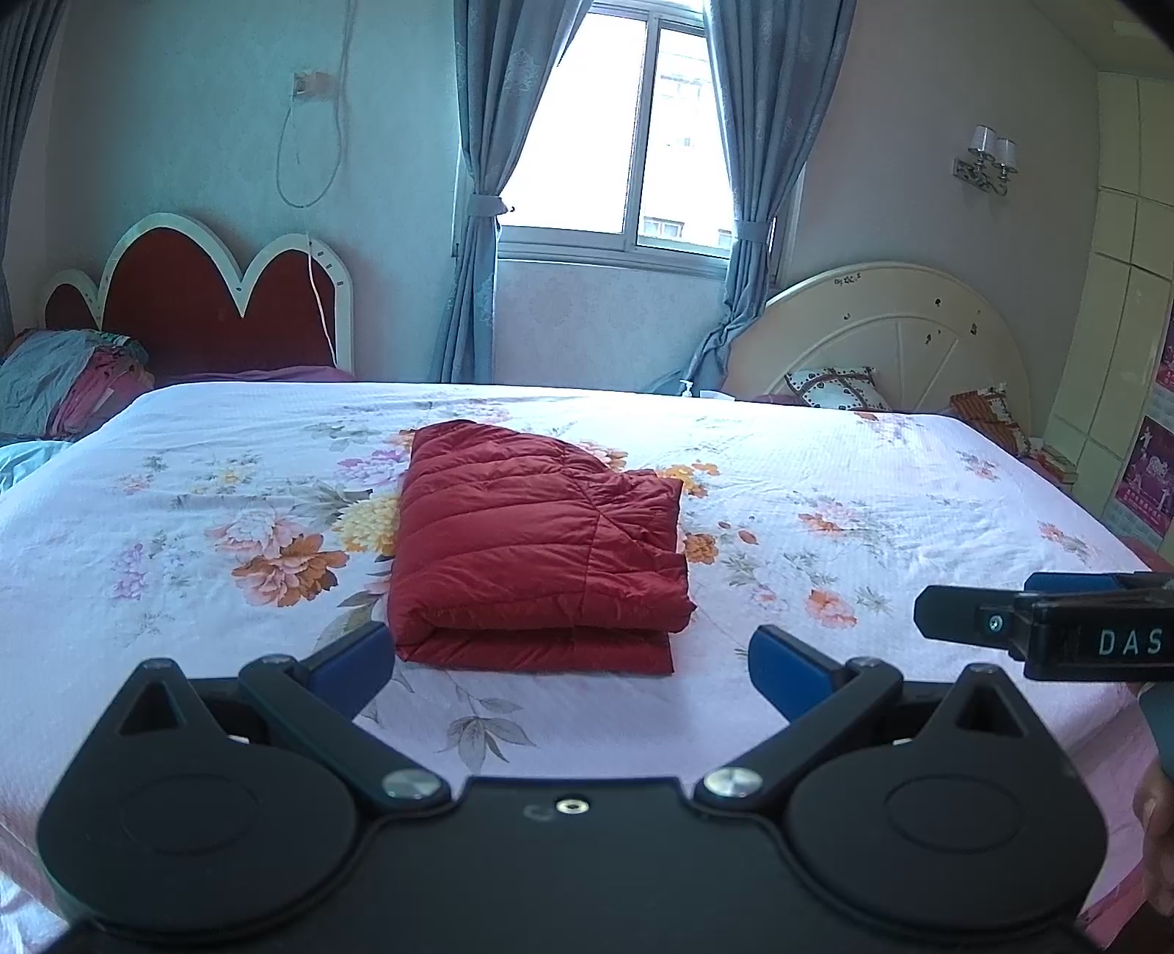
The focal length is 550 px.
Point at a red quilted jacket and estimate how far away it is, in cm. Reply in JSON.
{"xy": [536, 558], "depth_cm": 41.6}
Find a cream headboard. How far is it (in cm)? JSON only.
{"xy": [931, 336], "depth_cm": 188.3}
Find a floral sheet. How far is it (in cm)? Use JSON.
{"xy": [221, 525], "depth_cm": 49.9}
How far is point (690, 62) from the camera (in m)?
1.42
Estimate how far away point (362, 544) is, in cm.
51.9
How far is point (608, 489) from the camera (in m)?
0.53
